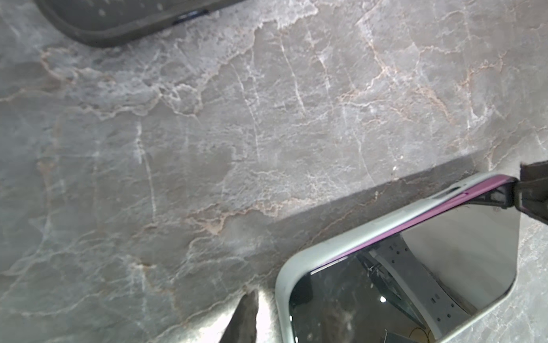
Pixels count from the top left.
(1) Given the spot at pixel (515, 152) and the spot at pixel (95, 161), return the one farther from the camera. Answer in a sentence.
Solution: Comparing how far the spot at pixel (515, 152) and the spot at pixel (95, 161) are from the camera, the farther is the spot at pixel (515, 152).
(2) Please tell me whether the spot at pixel (350, 239) or the spot at pixel (525, 236) is farther from the camera. Answer in a sentence.
Solution: Of the spot at pixel (350, 239) and the spot at pixel (525, 236), the more distant from the viewpoint is the spot at pixel (525, 236).
(3) what is distance of the spot at pixel (253, 209) to the camera
Answer in a sentence.
Solution: The scene depth at the spot at pixel (253, 209) is 0.109 m.
(4) Estimate depth: the spot at pixel (296, 225). Answer in a sentence.
Solution: Relative to the camera, the spot at pixel (296, 225) sits at a depth of 0.116 m.
(5) What's the distance from my viewpoint to the spot at pixel (132, 247)? Answer in a sentence.
Solution: The spot at pixel (132, 247) appears at a camera distance of 0.096 m.
(6) Can you estimate how far the spot at pixel (253, 209) is from the spot at pixel (525, 236)? Answer in a sentence.
Solution: The distance from the spot at pixel (525, 236) to the spot at pixel (253, 209) is 0.196 m.
